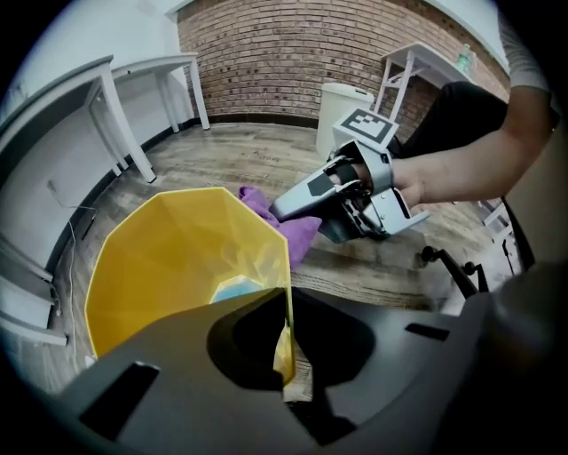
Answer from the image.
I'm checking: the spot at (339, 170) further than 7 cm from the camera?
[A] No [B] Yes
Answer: [B]
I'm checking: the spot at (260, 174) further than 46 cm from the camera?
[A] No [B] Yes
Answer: [B]
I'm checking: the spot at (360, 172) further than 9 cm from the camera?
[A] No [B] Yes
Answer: [B]
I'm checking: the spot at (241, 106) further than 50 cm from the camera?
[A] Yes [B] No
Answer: [A]
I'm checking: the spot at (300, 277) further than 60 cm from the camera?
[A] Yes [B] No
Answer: [B]
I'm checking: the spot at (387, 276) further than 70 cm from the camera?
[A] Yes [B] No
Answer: [B]
